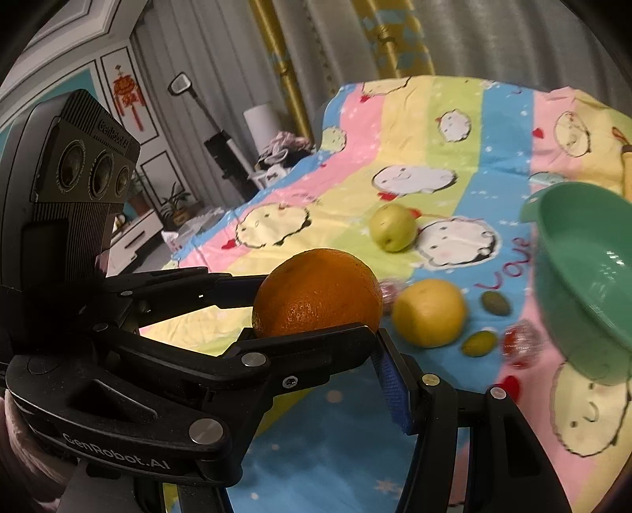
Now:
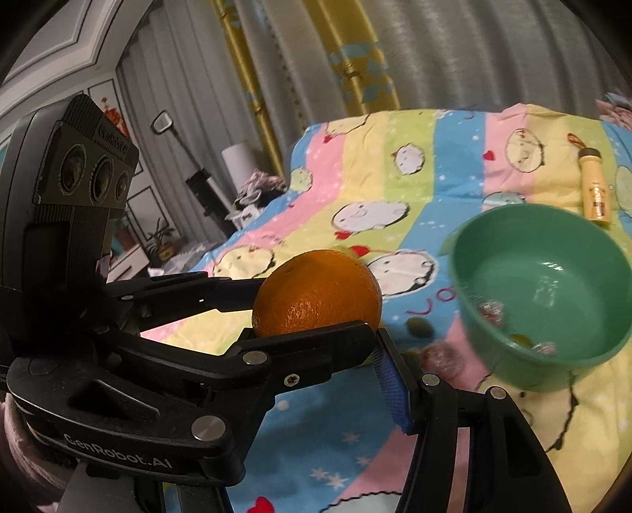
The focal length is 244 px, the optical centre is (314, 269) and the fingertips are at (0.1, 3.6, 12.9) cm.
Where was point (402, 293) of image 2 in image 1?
[467, 263]
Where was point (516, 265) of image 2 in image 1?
[577, 248]
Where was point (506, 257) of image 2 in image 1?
[568, 238]
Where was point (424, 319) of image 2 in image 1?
[498, 295]
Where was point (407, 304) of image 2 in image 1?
[475, 276]
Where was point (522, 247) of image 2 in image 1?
[583, 230]
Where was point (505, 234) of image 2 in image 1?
[568, 213]
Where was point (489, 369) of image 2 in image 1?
[564, 355]
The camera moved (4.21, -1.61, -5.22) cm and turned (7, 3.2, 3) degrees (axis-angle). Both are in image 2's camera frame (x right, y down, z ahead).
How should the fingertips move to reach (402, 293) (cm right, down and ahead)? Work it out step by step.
In image 1: (467, 263)
Lens distortion: too large to triangulate
Estimated depth ~ 28.2 cm
Right of the camera ~ 10.7 cm
Down from the camera ~ 2.8 cm
From the fingertips = (right, down, depth) - fingertips = (10.7, 2.8, 28.2) - (0.1, 3.6, 12.9) = (10.6, -0.8, 15.3) cm
Would closing now pinch that exact spot? no
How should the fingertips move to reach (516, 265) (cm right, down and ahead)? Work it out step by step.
In image 1: (577, 248)
Lens distortion: too large to triangulate
Estimated depth ~ 21.8 cm
Right of the camera ~ 24.2 cm
Down from the camera ~ -0.5 cm
From the fingertips = (right, down, depth) - fingertips = (24.2, -0.5, 21.8) - (0.1, 3.6, 12.9) = (24.1, -4.1, 8.9) cm
Would closing now pinch that exact spot? no
